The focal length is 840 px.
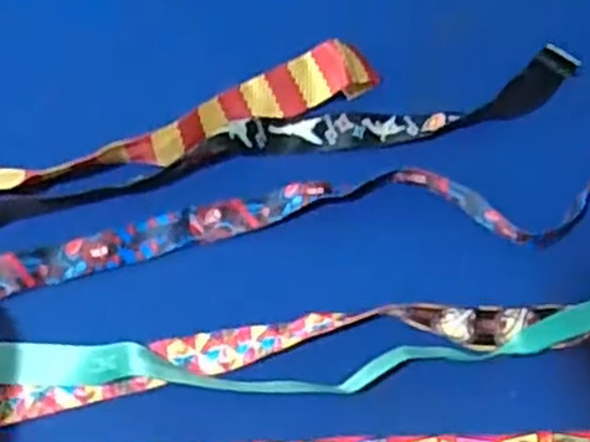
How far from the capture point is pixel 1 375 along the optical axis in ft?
1.20

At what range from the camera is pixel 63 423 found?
36.0 centimetres

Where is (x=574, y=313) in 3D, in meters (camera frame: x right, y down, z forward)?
(0.127, 0.042, 0.377)

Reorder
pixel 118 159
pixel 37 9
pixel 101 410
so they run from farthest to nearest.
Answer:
1. pixel 37 9
2. pixel 118 159
3. pixel 101 410

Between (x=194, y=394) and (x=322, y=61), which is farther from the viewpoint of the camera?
(x=322, y=61)

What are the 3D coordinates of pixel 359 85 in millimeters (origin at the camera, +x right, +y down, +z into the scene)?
(33, -69, 425)

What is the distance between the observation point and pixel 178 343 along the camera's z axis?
373mm

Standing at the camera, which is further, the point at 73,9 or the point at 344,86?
the point at 73,9

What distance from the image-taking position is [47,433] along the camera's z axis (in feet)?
1.18

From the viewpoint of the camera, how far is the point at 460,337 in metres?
0.37

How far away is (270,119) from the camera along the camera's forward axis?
421mm

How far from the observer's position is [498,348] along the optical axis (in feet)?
1.22

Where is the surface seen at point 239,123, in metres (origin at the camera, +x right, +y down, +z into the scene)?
(-0.027, -0.048, 0.412)

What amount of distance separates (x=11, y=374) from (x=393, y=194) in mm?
195

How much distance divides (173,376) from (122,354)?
0.02m

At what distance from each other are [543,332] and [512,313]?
16mm

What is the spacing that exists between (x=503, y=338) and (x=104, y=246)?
7.44 inches

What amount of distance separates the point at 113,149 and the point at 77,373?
106mm

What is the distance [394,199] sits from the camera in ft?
1.35

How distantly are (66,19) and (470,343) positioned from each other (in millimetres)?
295

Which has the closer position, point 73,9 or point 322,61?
point 322,61

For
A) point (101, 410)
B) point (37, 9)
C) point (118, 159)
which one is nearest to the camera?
point (101, 410)

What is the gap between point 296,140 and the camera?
1.391ft
